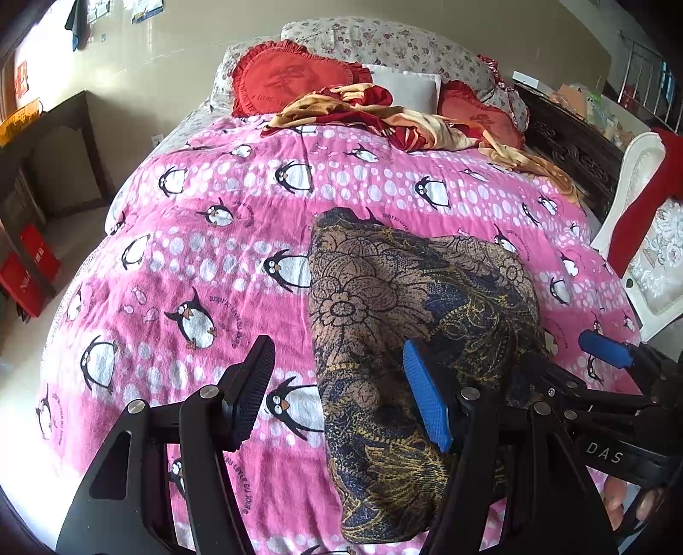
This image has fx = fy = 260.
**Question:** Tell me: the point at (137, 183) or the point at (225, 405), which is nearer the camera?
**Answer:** The point at (225, 405).

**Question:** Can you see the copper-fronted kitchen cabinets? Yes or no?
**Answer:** No.

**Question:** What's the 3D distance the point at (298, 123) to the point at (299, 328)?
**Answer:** Roughly 13.3 in.

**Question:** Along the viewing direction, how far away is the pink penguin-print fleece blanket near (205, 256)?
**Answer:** Roughly 9.8 in.

